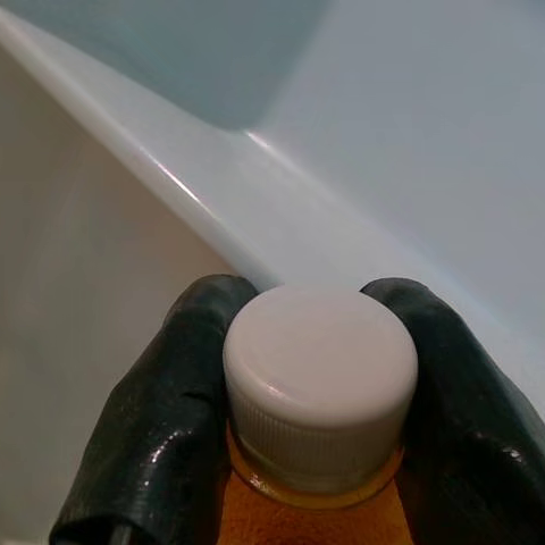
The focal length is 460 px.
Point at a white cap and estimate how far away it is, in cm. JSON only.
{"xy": [320, 362], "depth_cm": 6.4}
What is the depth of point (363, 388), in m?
0.062
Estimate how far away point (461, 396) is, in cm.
6.1
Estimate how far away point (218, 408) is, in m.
0.063
